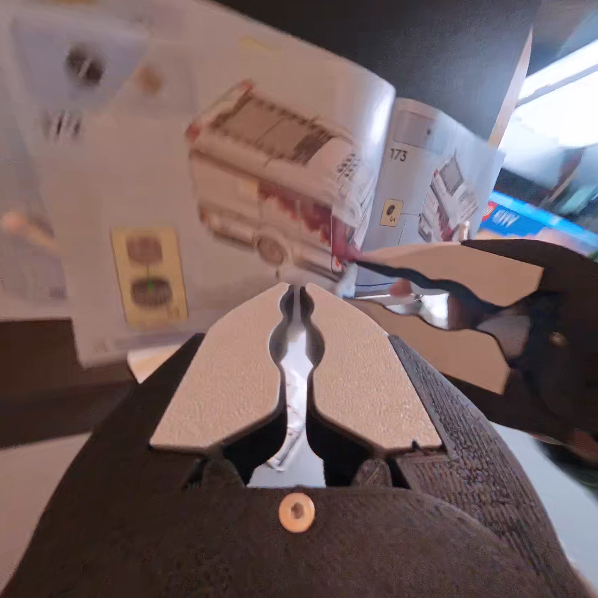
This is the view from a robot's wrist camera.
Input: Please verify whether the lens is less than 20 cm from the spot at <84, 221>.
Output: Yep
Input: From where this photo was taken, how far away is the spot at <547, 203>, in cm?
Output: Roughly 57.2 cm
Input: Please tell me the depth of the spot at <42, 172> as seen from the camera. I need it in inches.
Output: Roughly 4.3 in
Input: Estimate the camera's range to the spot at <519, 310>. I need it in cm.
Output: Roughly 16.0 cm
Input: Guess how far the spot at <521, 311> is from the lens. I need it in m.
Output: Roughly 0.160 m
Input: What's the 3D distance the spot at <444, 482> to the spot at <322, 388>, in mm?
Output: Roughly 32 mm
